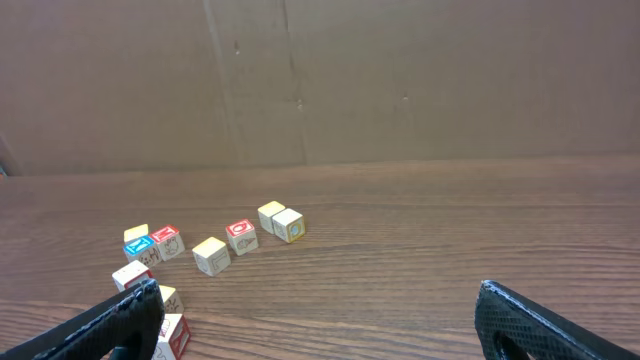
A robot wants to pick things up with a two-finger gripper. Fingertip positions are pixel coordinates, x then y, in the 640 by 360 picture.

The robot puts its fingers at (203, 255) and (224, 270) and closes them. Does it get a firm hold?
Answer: Yes

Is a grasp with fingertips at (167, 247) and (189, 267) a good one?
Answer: No

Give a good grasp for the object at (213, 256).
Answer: [[200, 275], [235, 259]]

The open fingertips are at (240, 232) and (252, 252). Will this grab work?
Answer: Yes

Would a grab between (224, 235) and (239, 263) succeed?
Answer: No

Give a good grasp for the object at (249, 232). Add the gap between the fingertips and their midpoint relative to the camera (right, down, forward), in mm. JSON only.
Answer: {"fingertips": [[224, 244], [263, 243]], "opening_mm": 53, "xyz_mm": [-96, 86, 425]}

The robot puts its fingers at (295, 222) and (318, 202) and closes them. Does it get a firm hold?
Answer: No

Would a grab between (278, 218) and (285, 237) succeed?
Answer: No

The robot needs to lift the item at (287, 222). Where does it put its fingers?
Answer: [[266, 243], [305, 217]]

